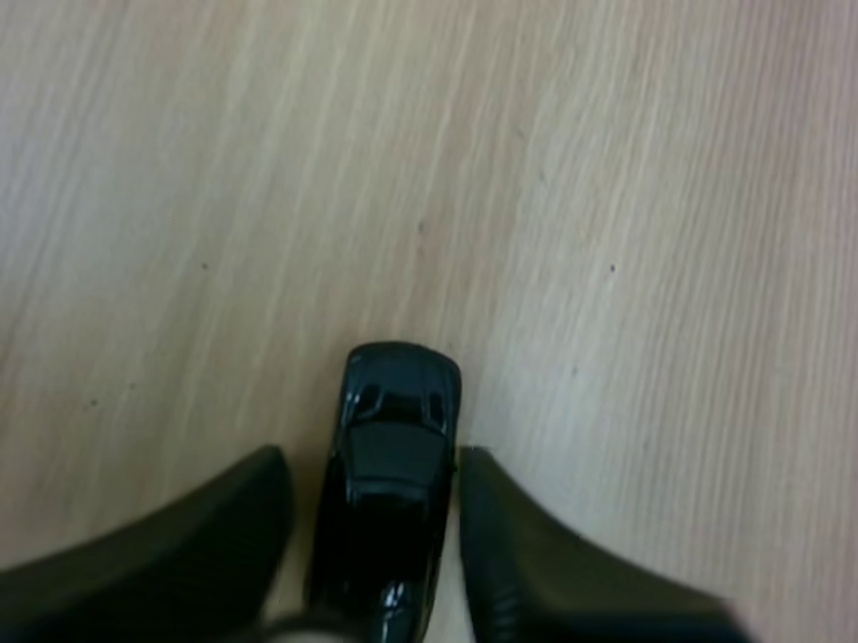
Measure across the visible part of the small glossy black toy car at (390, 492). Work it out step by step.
Actual size ≈ 2.7 cm
Opposite edges: (324, 481), (447, 502)
Size in pixels = sqrt((447 - 324)^2 + (502 - 481)^2) = 125 px
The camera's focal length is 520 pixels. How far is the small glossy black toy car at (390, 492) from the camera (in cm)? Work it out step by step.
Depth = focal length * actual size / size in pixels = 520 * 2.7 / 125 = 11.2 cm
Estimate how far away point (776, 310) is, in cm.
14.7
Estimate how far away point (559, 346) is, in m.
0.135
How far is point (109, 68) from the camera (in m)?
0.122
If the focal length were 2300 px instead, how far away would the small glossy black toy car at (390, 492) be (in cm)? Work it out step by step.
Depth = focal length * actual size / size in pixels = 2300 * 2.7 / 125 = 49.7 cm
